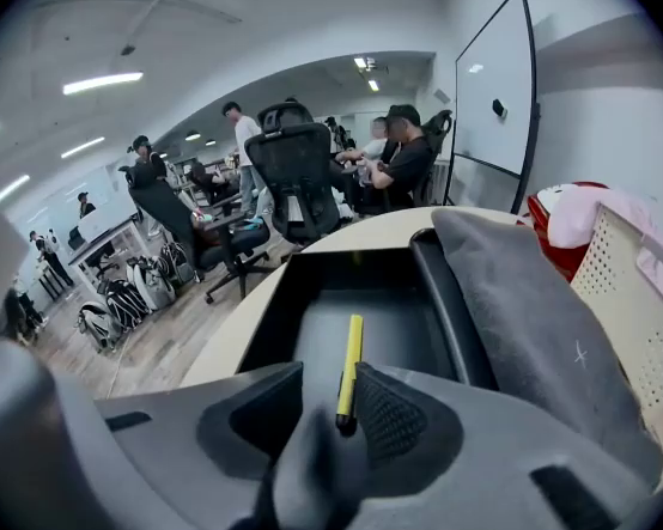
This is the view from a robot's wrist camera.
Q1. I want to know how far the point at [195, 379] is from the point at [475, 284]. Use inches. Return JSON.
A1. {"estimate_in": 9.6}

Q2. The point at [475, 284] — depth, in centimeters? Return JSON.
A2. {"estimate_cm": 9.1}

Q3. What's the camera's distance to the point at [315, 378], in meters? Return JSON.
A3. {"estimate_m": 0.128}

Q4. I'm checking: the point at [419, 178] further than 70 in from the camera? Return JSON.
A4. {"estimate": false}

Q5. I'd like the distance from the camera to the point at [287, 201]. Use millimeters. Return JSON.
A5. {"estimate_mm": 1050}

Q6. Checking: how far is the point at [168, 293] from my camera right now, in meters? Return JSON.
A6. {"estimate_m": 1.197}

